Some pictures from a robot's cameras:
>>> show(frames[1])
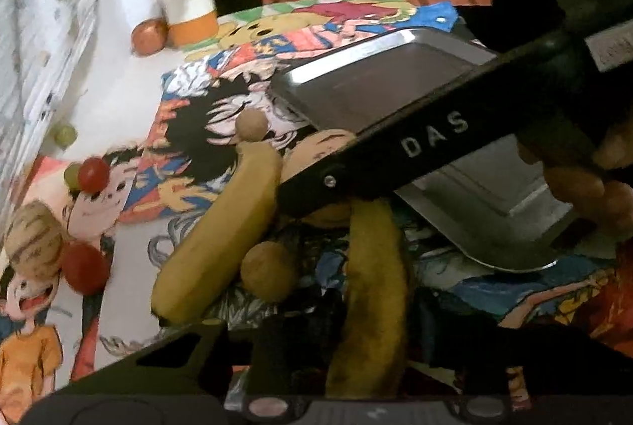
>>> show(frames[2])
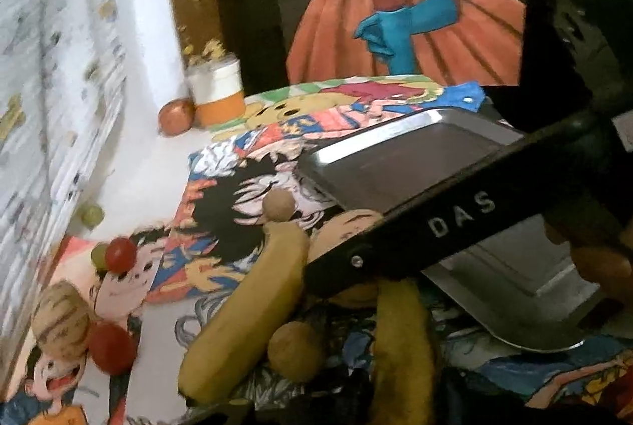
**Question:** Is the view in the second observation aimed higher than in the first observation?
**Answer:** yes

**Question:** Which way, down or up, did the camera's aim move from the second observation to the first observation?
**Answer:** down

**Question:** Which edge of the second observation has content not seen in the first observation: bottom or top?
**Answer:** top

